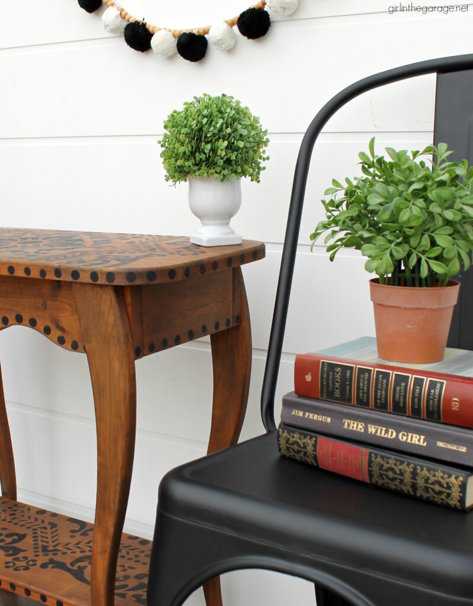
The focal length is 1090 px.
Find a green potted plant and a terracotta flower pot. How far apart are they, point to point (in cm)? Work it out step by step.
Green potted plant: pixel (214, 160), depth: about 155.1 cm
Terracotta flower pot: pixel (412, 321), depth: about 129.3 cm
Gap in the image plane: about 33.0 cm
Depth gap = 155.1 - 129.3 = 25.8 cm
Distance = sqrt(gap in the image plane^2 + depth gap^2) = sqrt(33.0^2 + 25.8^2) = 41.9 cm
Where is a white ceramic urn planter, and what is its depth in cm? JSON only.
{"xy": [215, 209], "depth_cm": 158.7}
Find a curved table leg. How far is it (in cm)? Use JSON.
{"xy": [230, 373], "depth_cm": 169.1}
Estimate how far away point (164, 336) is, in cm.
149.0
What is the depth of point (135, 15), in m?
1.861
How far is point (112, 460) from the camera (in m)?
1.453
